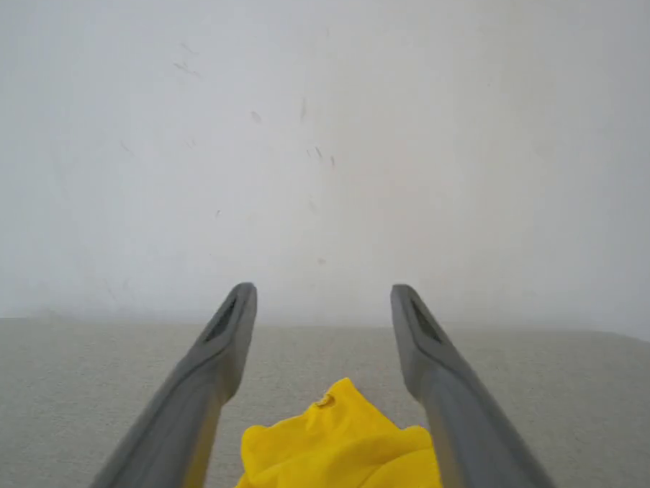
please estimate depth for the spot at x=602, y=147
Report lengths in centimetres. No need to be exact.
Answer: 40
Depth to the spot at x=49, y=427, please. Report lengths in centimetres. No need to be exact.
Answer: 32
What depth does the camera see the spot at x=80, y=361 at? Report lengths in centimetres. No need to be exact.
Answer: 42
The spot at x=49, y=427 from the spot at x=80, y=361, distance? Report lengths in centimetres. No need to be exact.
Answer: 10
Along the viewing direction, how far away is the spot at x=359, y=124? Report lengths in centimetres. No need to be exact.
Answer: 44
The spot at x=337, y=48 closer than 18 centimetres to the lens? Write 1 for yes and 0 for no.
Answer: 0
